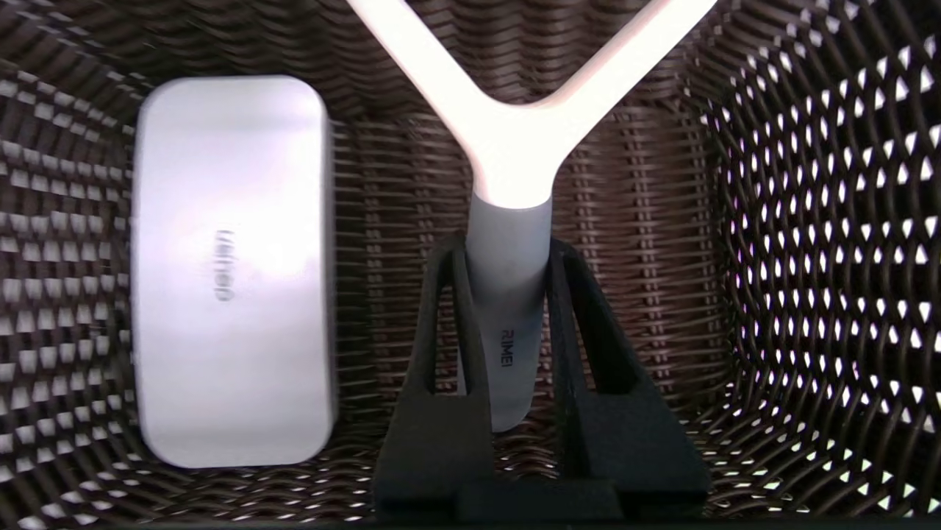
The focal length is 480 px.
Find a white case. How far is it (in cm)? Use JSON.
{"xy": [233, 190], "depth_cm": 15.1}
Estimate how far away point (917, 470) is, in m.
0.13
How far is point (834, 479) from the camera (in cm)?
14.7
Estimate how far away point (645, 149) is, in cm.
19.4
